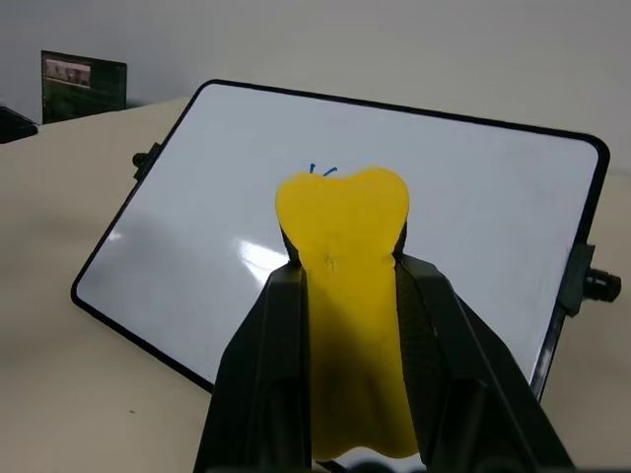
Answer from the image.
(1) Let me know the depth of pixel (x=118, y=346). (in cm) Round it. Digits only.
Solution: 23
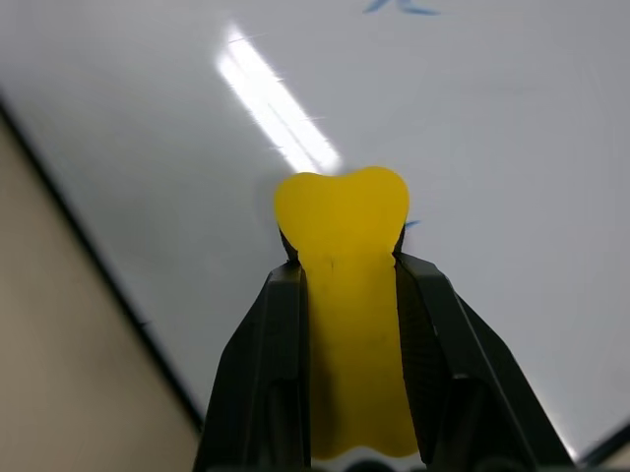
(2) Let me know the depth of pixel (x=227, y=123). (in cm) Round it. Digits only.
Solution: 12
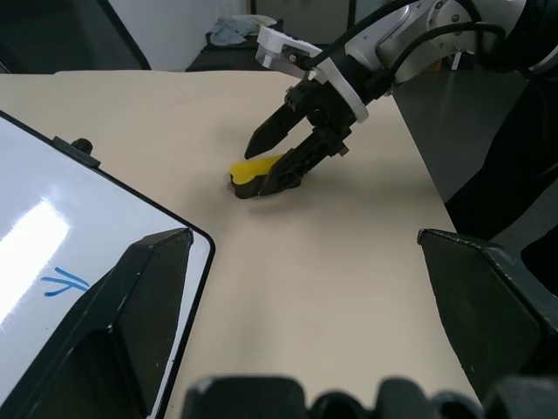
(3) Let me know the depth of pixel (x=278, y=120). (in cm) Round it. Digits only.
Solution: 34
